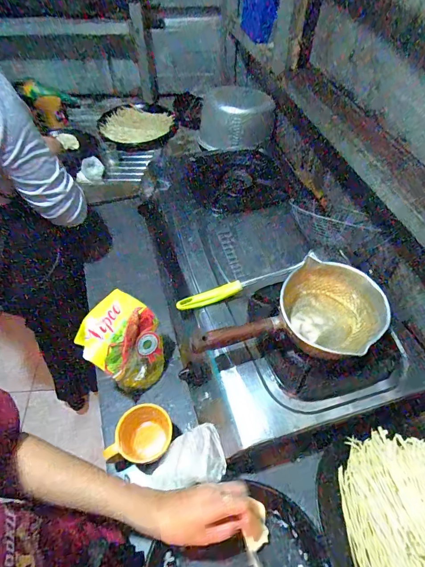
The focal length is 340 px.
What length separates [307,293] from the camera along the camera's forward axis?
58.9 centimetres

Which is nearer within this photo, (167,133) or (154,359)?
(154,359)

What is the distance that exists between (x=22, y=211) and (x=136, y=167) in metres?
0.476

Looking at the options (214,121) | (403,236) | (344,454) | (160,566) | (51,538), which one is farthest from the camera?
(214,121)

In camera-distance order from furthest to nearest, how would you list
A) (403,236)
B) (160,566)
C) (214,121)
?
(214,121) > (403,236) > (160,566)

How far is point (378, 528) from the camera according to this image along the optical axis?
1.628 feet

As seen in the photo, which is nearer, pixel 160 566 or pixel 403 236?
pixel 160 566

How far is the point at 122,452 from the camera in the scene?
20.30 inches

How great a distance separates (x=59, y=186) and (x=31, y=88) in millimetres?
729

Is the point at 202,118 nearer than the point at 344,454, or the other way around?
the point at 344,454

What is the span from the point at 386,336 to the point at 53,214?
0.626 metres

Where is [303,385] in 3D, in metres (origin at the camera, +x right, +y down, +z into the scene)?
(0.138, 0.155, 0.522)

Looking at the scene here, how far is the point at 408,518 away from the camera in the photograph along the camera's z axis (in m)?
0.498

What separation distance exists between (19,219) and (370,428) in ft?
2.330

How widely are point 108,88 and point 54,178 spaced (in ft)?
2.166

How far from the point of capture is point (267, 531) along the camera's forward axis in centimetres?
48.9

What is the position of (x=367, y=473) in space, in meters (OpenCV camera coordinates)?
(0.244, 0.297, 0.539)

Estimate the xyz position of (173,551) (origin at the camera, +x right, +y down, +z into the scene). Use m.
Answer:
(-0.054, 0.374, 0.480)

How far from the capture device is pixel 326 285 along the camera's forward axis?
1.898ft

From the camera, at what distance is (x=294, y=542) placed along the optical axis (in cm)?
48.7

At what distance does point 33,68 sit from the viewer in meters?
1.022

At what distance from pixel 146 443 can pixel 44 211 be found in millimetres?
444

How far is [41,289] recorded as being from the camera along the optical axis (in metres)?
0.757
